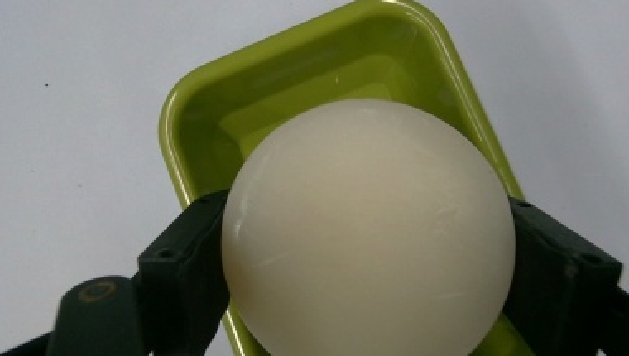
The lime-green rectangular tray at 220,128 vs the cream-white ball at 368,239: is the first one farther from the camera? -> yes
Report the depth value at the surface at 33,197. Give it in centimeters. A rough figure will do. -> 15 centimeters
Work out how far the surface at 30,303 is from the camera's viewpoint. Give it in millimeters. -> 144 millimeters
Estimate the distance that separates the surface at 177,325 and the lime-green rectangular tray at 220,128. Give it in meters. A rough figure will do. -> 0.07 meters
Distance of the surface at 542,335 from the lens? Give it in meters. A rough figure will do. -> 0.07 meters
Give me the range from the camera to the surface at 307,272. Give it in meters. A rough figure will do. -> 0.07 meters
